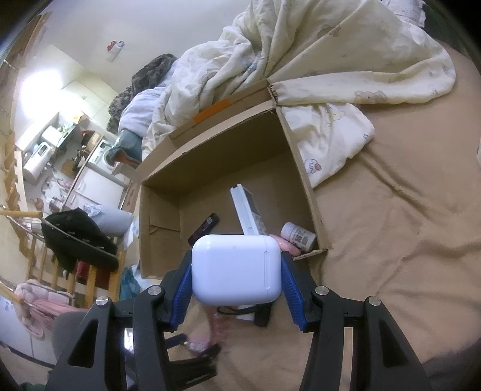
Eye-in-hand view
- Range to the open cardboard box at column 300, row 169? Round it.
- 18 centimeters
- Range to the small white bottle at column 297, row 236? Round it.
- 23 centimeters
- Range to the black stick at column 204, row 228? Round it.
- 34 centimeters
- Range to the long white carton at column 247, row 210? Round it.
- 26 centimeters
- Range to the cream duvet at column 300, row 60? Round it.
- 29 centimeters
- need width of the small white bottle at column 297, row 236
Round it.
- 3 centimeters
